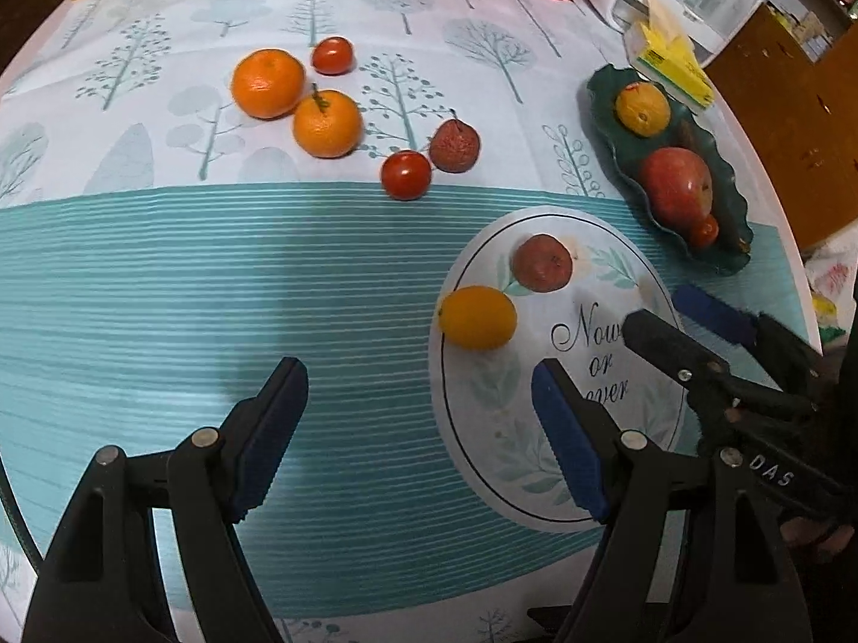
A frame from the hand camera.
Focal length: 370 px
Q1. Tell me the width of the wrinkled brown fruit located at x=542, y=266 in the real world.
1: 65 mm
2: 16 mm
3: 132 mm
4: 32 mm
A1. 4

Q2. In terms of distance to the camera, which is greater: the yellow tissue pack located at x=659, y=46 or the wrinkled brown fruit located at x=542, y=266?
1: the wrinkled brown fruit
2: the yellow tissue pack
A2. 2

